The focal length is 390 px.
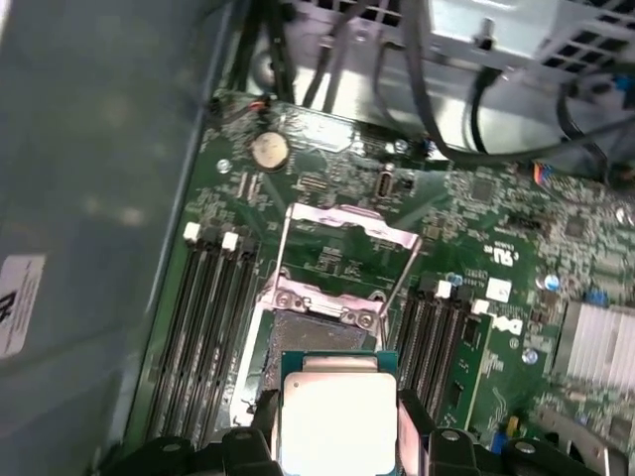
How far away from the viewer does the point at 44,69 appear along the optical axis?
0.100m

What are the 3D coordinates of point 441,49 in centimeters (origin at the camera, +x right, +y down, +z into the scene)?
(4.9, -7.6, 15.3)

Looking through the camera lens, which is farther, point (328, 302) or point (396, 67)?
point (396, 67)

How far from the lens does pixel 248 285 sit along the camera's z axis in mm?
219

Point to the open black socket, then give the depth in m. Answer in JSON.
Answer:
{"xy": [309, 332], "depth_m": 0.218}

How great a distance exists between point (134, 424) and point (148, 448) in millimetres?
139

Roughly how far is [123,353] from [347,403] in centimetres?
11.9

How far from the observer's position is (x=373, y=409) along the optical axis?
0.146m

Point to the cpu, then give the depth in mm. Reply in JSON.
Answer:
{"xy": [337, 421], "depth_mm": 146}

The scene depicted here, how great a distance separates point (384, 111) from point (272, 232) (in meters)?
0.102

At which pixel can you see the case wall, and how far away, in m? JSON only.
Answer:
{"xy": [90, 198], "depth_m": 0.135}

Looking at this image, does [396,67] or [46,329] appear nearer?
[46,329]

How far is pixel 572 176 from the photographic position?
0.750ft

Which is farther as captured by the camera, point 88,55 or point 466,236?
point 466,236

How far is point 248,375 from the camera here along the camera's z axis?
0.219 m

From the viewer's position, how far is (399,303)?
22.3 cm

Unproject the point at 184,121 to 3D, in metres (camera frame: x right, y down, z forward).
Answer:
(-0.067, -0.062, 0.200)

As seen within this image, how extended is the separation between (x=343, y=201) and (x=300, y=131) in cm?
4.7

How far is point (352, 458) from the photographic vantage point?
0.145 m

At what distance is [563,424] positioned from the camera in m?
0.183
